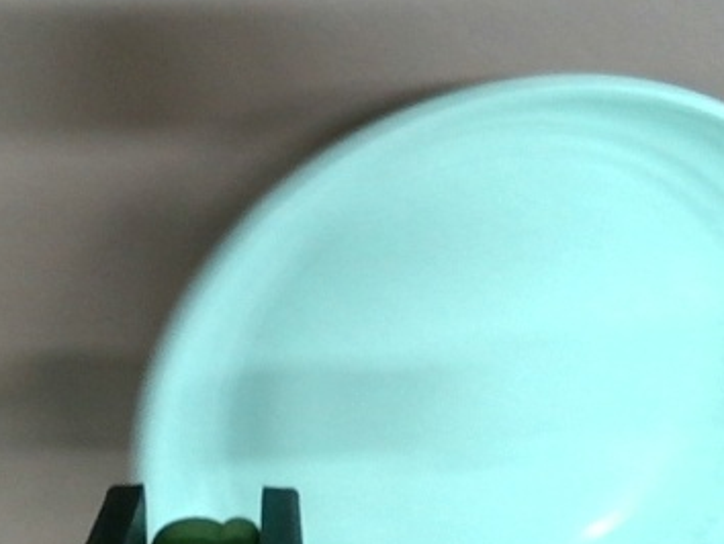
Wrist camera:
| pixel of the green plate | 561,367 |
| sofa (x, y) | No sofa in view |
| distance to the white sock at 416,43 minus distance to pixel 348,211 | Not found |
